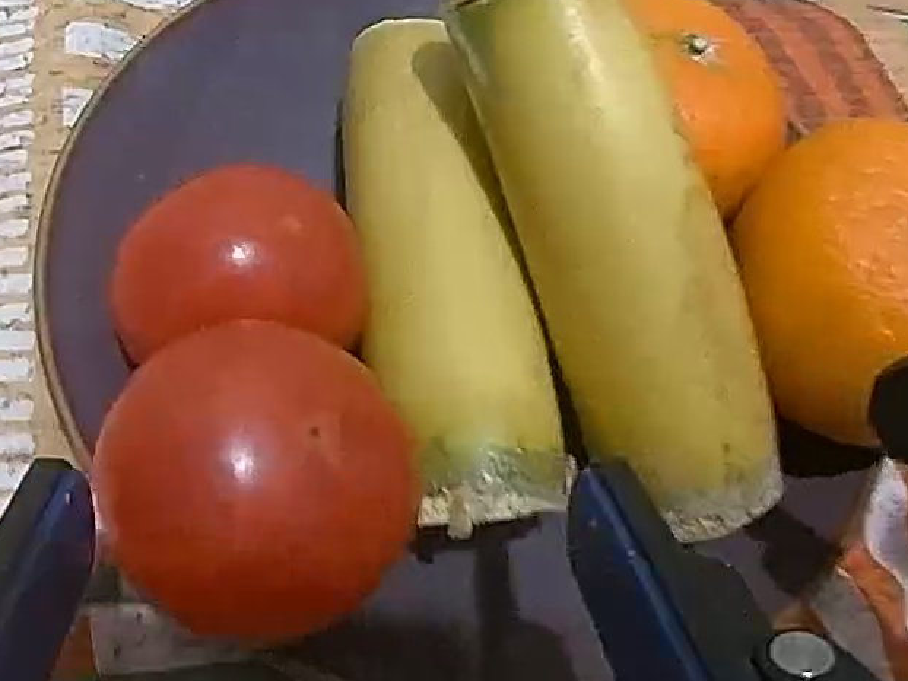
- Between the orange at x=880, y=242 and the red tomato at x=256, y=460, which would max() with key set to pixel x return, the orange at x=880, y=242 or the red tomato at x=256, y=460? Return JSON.
- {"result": "the orange"}
- If a tape measure were stretched from the orange at x=880, y=242 to the red tomato at x=256, y=460, which way would it unroll in the image, left or right? Return JSON.
- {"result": "left"}
